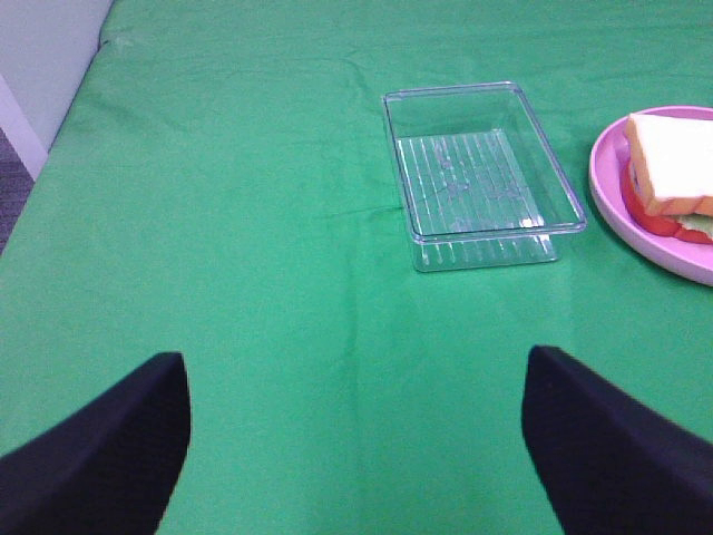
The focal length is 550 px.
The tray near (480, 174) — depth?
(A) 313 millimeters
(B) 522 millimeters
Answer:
(B) 522 millimeters
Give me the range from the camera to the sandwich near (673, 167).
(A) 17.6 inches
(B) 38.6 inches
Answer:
(A) 17.6 inches
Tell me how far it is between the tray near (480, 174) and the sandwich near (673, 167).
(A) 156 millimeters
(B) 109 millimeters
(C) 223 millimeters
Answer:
(A) 156 millimeters
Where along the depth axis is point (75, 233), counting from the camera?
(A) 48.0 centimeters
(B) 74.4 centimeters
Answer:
(A) 48.0 centimeters
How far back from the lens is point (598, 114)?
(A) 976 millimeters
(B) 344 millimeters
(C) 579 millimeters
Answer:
(C) 579 millimeters
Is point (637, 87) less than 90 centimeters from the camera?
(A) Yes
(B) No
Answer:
(A) Yes
